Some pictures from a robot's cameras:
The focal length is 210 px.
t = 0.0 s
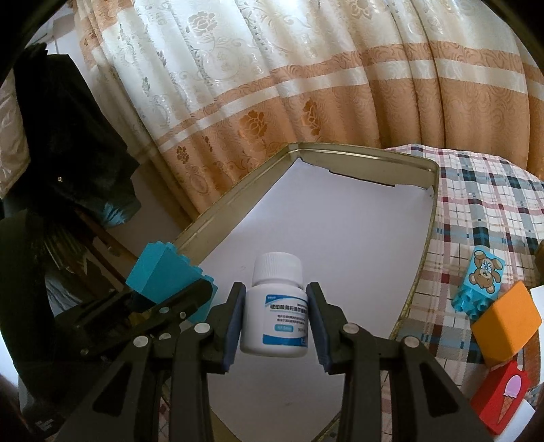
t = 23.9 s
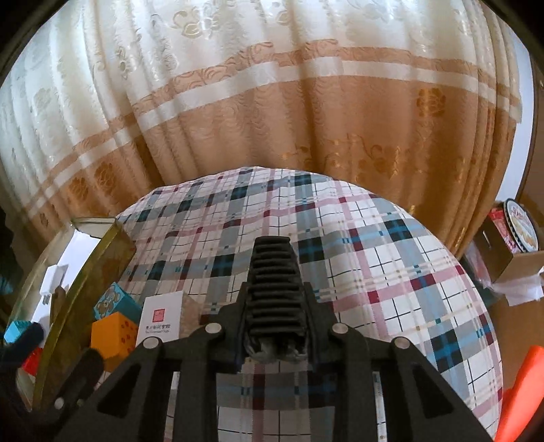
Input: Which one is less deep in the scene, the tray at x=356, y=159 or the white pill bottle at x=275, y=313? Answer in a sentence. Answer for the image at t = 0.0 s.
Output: Checking the tray at x=356, y=159 against the white pill bottle at x=275, y=313, the one with less depth is the white pill bottle.
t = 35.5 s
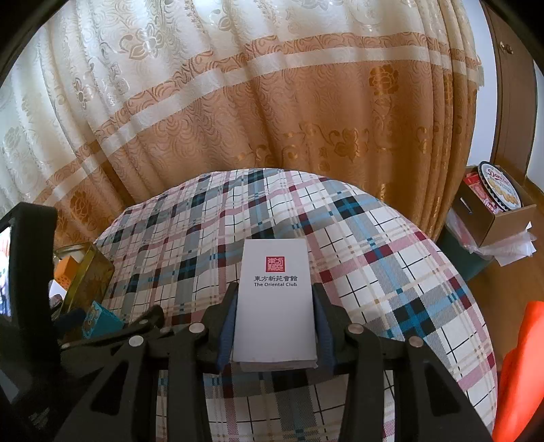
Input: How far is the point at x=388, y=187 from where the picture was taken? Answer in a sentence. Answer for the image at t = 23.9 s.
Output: The estimated depth of the point at x=388, y=187 from the camera is 44cm.
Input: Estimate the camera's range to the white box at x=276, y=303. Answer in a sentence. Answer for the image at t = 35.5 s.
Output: The white box at x=276, y=303 has a depth from the camera of 10cm.
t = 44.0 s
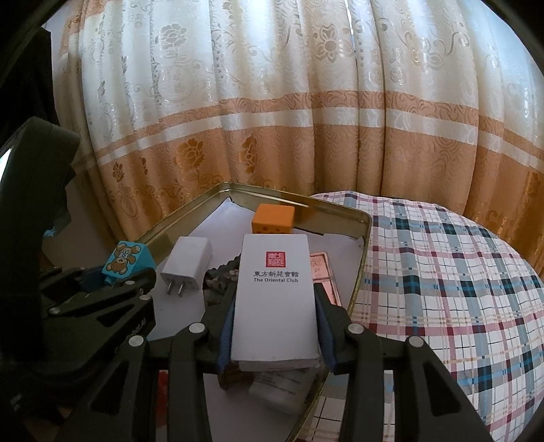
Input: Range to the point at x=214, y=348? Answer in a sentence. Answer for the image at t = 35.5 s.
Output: Along the camera's viewing axis, the point at x=214, y=348 is 7cm out.
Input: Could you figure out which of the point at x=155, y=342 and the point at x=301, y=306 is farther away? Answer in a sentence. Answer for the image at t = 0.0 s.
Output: Checking the point at x=155, y=342 against the point at x=301, y=306, the farther from the camera turns out to be the point at x=301, y=306.
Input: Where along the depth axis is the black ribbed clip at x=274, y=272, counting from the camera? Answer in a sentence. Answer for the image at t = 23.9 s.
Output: By my estimate, the black ribbed clip at x=274, y=272 is 10cm from the camera.
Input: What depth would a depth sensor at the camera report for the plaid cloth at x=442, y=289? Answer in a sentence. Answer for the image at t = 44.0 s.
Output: The estimated depth of the plaid cloth at x=442, y=289 from the camera is 16cm.
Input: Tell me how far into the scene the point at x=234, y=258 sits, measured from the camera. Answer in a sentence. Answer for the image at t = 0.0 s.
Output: By my estimate, the point at x=234, y=258 is 21cm from the camera.
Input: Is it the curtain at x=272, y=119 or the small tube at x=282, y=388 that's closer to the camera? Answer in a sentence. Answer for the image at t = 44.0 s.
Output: Between the curtain at x=272, y=119 and the small tube at x=282, y=388, the lens is nearest to the small tube.
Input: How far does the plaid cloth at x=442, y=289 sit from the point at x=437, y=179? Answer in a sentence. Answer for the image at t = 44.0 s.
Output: Between the point at x=437, y=179 and the plaid cloth at x=442, y=289, the distance is 24cm.
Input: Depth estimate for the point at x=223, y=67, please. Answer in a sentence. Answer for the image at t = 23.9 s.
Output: The range from the camera to the point at x=223, y=67 is 24cm.
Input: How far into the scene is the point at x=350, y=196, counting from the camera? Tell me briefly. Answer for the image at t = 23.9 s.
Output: The point at x=350, y=196 lies at roughly 21cm from the camera.
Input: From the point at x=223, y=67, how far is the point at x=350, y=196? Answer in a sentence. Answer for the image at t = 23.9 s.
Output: Taking depth into account, the point at x=223, y=67 and the point at x=350, y=196 are 28cm apart.
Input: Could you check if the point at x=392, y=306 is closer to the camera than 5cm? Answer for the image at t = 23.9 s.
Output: no
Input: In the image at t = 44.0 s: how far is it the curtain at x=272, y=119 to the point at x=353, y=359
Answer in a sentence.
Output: The distance from the curtain at x=272, y=119 to the point at x=353, y=359 is 47cm.
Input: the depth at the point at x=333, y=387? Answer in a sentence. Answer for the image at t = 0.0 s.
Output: The camera sees the point at x=333, y=387 at a depth of 10cm.
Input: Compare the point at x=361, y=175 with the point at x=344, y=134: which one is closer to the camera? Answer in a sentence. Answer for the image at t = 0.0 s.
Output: Measured from the camera, the closer of the point at x=361, y=175 and the point at x=344, y=134 is the point at x=361, y=175.
